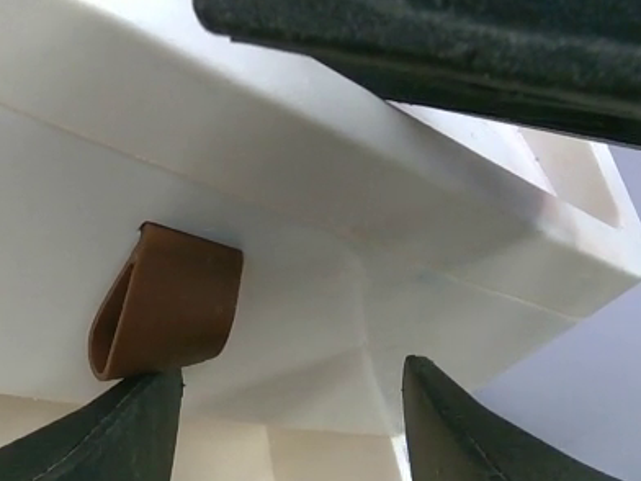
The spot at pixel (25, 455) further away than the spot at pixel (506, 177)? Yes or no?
no
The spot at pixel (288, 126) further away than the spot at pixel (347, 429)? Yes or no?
no
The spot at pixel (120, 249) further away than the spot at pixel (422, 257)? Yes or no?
no
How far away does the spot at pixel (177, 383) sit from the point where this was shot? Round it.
approx. 14 cm
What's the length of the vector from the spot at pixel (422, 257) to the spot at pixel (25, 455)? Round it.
approx. 8 cm
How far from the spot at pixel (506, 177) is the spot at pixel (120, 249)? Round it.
approx. 8 cm
